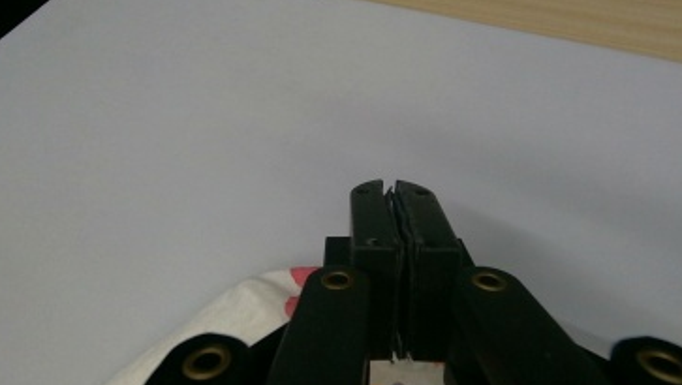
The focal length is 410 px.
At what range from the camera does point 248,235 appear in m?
0.17

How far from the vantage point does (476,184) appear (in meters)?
0.15

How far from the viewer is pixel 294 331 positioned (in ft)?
0.20

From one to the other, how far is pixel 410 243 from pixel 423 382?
38mm

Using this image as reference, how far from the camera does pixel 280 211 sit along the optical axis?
0.550 feet

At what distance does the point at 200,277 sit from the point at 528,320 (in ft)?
0.43

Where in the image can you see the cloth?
(243, 308)

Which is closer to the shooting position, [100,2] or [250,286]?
[250,286]

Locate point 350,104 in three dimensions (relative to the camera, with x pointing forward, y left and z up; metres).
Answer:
(0.190, -0.004, 0.041)

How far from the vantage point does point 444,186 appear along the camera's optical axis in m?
0.16

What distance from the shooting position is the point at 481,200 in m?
0.15

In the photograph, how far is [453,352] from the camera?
0.07 metres

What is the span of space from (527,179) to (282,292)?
9.9 cm

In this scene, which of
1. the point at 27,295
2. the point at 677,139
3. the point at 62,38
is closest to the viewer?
the point at 677,139

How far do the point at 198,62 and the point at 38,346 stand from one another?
15.4 cm

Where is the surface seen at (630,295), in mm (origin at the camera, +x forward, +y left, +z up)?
(125, -90, -32)

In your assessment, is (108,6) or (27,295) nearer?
(27,295)

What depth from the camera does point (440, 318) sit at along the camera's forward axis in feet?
0.25
